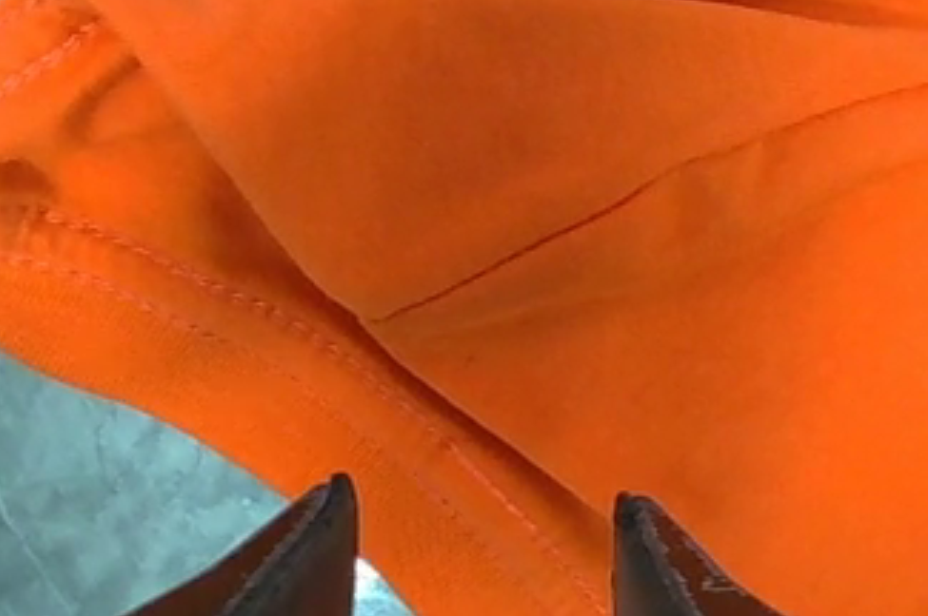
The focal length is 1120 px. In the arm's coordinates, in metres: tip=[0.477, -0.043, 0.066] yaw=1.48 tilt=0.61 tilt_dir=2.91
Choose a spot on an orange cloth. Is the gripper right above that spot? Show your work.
Orange cloth: at (869, 135)
Spot straight below the gripper: (468, 414)
Error right in the image ≈ 0.063 m
Error up in the image ≈ 0.048 m
Image right, in the arm's axes = (cos(yaw), sin(yaw)) = (cos(1.48), sin(1.48)) = (0.091, 0.996)
Image up, in the arm's axes = (-sin(yaw), cos(yaw)) = (-0.996, 0.091)
Move = error right · image right + error up · image up = 0.063 · (0.091, 0.996) + 0.048 · (-0.996, 0.091) = (-0.042, 0.067) m
Goal = tip + move = (0.477, -0.043) + (-0.042, 0.067) = (0.435, 0.024) m
Length of the move = √((-0.042)² + 0.067²) = 0.079 m
Lined up (within 0.02 m)? 0.079 ≥ 0.02, so no
